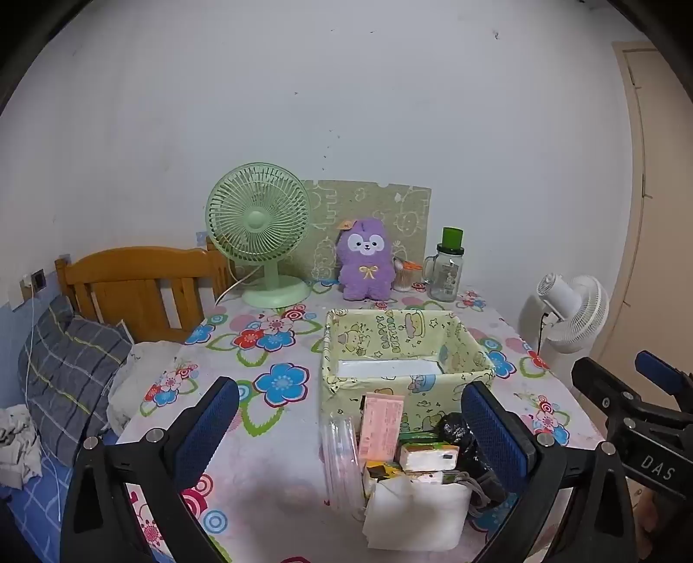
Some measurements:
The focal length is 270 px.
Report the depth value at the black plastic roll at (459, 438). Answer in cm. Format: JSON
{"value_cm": 24.6}
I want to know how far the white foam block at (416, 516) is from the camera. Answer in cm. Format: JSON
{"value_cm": 16.5}
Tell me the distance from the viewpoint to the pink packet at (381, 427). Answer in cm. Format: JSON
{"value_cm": 25.3}
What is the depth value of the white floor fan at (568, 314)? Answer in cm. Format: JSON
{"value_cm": 66.1}
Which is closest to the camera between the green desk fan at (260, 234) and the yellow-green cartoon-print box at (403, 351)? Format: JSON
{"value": "yellow-green cartoon-print box"}
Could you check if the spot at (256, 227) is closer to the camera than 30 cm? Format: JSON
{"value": false}
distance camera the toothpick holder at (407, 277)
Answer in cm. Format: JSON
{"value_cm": 70.6}
